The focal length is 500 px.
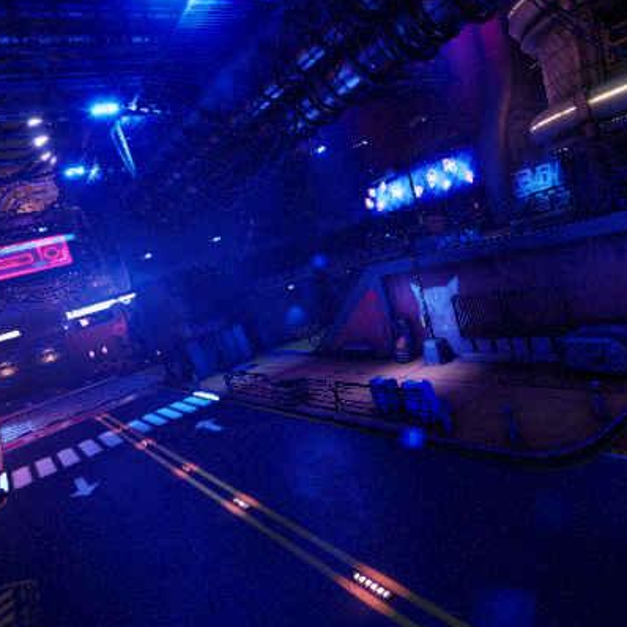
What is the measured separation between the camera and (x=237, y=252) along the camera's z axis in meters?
38.5

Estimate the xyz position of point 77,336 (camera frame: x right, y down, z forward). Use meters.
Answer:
(-31.23, 3.32, 70.94)

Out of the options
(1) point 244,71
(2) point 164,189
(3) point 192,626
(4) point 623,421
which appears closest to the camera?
(3) point 192,626

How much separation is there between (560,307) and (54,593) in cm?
1685

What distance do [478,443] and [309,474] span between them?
5143mm

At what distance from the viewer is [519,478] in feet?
36.6

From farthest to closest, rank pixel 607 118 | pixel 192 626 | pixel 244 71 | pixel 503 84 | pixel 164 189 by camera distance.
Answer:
1. pixel 503 84
2. pixel 164 189
3. pixel 607 118
4. pixel 244 71
5. pixel 192 626

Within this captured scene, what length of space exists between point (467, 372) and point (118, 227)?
78.0ft

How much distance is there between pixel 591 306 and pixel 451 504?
8.96 meters

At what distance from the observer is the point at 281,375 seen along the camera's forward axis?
94.5 feet

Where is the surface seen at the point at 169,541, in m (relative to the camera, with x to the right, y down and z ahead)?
(-3.86, 6.23, 13.85)

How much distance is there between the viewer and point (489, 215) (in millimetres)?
33753

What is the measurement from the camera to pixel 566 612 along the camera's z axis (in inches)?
284

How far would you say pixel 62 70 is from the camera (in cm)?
2206

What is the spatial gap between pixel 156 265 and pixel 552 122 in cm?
2443

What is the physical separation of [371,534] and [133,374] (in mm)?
44160

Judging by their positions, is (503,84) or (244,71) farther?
(503,84)

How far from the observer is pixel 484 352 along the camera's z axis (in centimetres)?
1949

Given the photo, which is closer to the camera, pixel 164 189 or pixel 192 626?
pixel 192 626

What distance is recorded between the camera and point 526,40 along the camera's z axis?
21.2m

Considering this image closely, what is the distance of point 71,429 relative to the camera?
1312 inches

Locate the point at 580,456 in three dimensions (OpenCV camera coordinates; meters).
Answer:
(6.31, 3.37, 11.19)

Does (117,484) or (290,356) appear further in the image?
(290,356)
